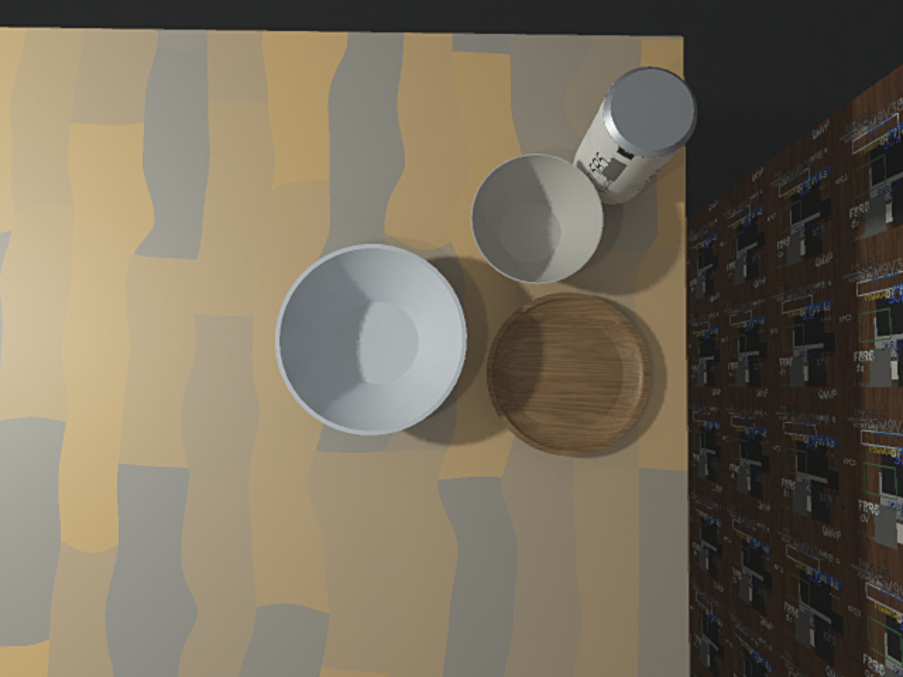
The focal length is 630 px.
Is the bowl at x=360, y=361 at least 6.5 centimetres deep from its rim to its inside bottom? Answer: No
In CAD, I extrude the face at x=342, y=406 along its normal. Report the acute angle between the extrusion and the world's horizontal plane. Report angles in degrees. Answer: ~39°
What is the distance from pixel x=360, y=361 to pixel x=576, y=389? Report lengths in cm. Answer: ~18.8 centimetres
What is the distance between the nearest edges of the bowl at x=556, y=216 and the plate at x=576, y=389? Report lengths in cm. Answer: ~1.9 centimetres
